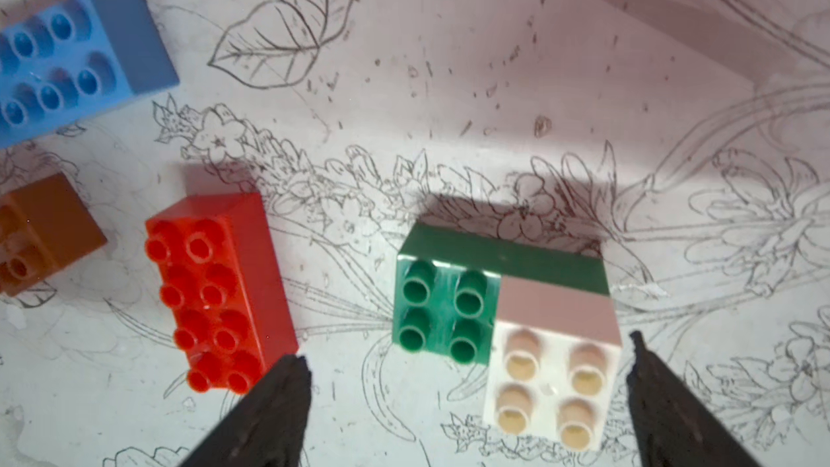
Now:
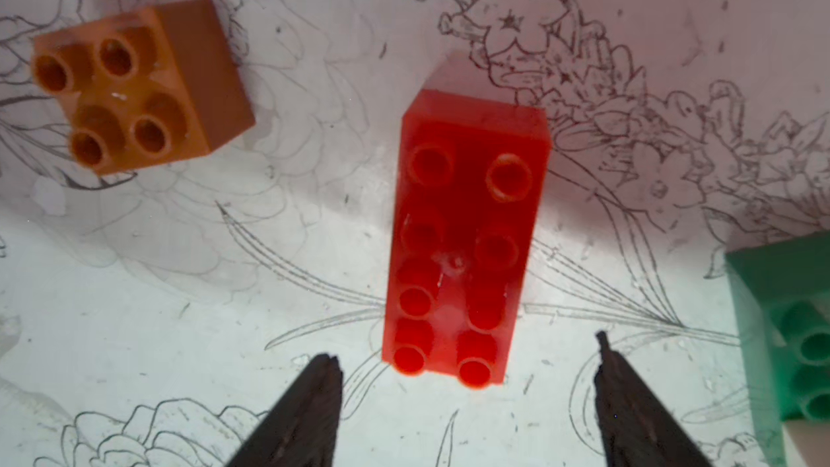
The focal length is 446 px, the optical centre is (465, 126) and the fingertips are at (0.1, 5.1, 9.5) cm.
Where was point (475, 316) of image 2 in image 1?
[221, 343]
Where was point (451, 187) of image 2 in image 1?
[172, 261]
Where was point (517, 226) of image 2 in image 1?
[219, 277]
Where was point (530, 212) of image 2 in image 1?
[224, 266]
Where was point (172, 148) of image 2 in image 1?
[33, 272]
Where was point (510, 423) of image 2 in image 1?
[335, 426]
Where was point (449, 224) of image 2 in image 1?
[181, 286]
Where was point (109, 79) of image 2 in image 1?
out of view
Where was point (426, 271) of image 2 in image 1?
[184, 320]
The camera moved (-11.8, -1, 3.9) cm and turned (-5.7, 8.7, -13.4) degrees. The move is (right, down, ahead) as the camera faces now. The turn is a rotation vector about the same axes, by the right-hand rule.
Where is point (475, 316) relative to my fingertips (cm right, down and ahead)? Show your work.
Match in image 1: (221, 343)
Lens distortion: small
Without the rotation = (221, 343) rotated by (5.7, -8.7, 13.4) degrees = (93, 237)
Disparity in x = 93 − 475 = -382 px
Pixels from centre = 93 − 465 = -372 px
Depth = (focal length × move right − pixels from centre × move ahead) ÷ disparity = (446 × (-11.8) − (-372) × 3.9) ÷ (-382) = (-5262.8 − (-1450.8)) ÷ (-382) = -3812 ÷ (-382) = 10.0 cm
Right of the camera ≈ 0.2 cm
Down from the camera ≈ 4.0 cm
Offset = (right, down, depth) − fingertips = (0.2, 4.0, 10.0) − (0.1, 5.1, 9.5) = (0.1, -1.1, 0.5) cm
Between the fingers? maybe
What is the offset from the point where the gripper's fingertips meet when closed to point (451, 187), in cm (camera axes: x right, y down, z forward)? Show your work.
Match in image 1: (172, 261)
Lens distortion: small
Without the rotation = (172, 261) rotated by (5.7, -8.7, 13.4) degrees = (49, 141)
Disparity in x = 49 − 451 = -402 px
Pixels from centre = 49 − 465 = -416 px
Depth = (focal length × move right − pixels from centre × move ahead) ÷ disparity = (446 × (-11.8) − (-416) × 3.9) ÷ (-402) = (-5262.8 − (-1622.4)) ÷ (-402) = -3640.4 ÷ (-402) = 9.1 cm
Right of the camera = (x − centre x) × depth ÷ focal length = (451 − 465) × 9.1 ÷ 446 = -0.3 cm
Down from the camera = (y − centre y) × depth ÷ focal length = (187 − 126) × 9.1 ÷ 446 = 1.2 cm
Offset = (right, down, depth) − fingertips = (-0.3, 1.2, 9.1) − (0.1, 5.1, 9.5) = (-0.4, -3.9, -0.4) cm
Between the fingers? no
